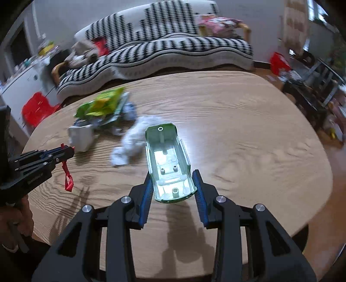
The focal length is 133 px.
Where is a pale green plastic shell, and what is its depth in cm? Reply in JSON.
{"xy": [167, 164], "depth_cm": 11.7}
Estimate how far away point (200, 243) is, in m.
0.135
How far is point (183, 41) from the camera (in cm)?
71.7
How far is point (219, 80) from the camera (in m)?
0.375
